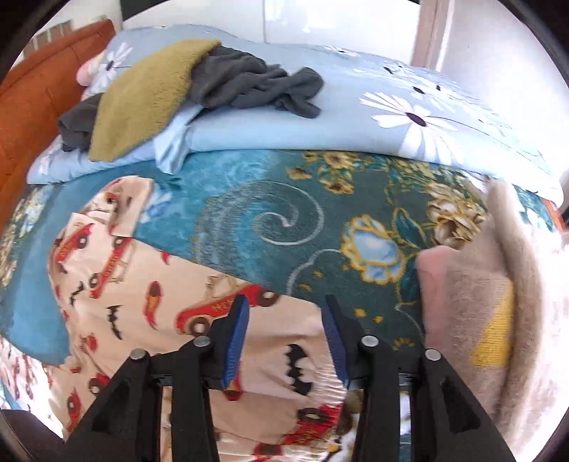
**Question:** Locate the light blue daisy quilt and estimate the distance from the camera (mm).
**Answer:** (355, 117), 286 mm

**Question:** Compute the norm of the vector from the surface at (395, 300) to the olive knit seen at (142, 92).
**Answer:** 464 mm

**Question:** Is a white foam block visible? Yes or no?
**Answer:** No

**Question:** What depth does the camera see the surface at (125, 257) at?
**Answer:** 227 mm

